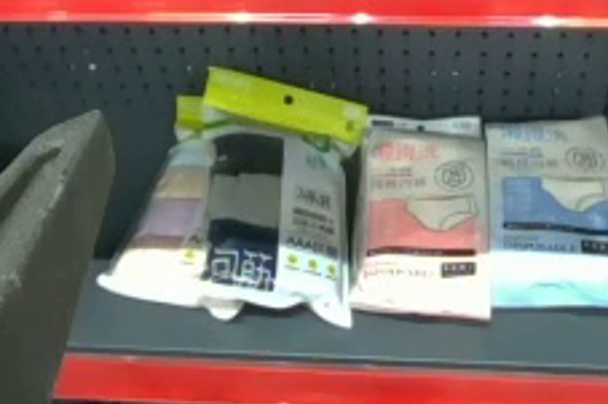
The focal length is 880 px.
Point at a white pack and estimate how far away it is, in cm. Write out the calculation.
Pixel: (421, 226)
Opposite edges: (359, 216), (485, 219)
Apparent span = sqrt((485 - 359)^2 + (219 - 216)^2) = 126 px
Real span ≈ 11.1 cm
Depth = focal length * real span / apparent span = 880 * 11.1 / 126 = 77.5 cm
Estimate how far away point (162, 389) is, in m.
0.76
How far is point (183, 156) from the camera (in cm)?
84.2
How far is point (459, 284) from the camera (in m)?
0.74
